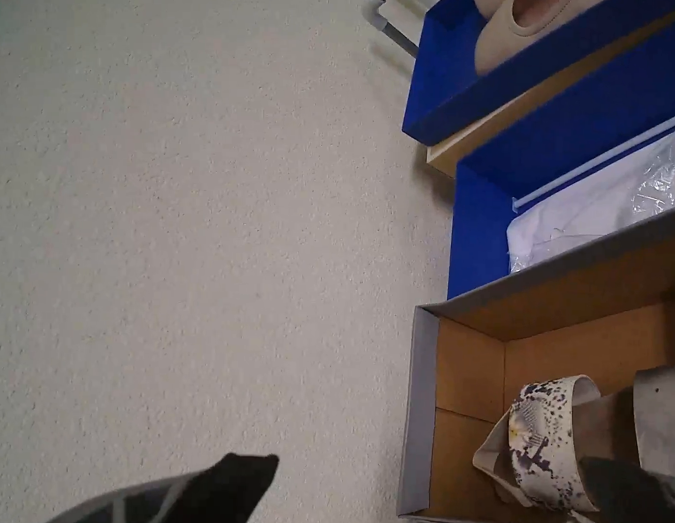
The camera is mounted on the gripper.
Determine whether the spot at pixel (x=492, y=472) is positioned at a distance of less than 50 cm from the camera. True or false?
True
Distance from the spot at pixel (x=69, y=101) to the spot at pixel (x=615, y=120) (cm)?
About 43.3 cm
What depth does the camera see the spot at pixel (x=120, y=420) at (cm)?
About 30.5 cm
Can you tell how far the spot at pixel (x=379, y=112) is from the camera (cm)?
About 57.1 cm
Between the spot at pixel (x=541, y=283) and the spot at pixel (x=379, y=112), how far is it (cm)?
About 32.8 cm
